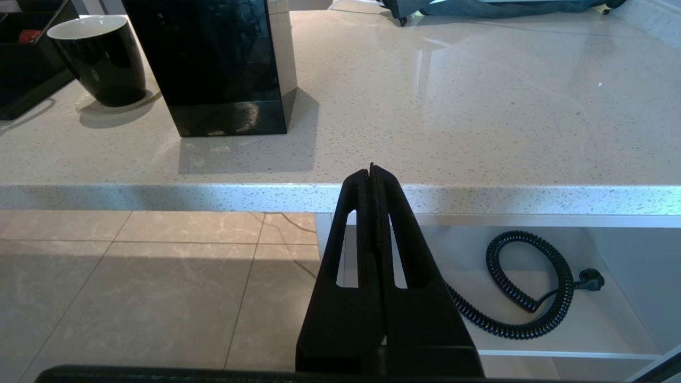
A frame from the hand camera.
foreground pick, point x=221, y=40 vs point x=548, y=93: point x=221, y=40
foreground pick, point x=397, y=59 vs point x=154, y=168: point x=154, y=168
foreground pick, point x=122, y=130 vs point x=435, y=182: point x=435, y=182
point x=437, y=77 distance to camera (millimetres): 478
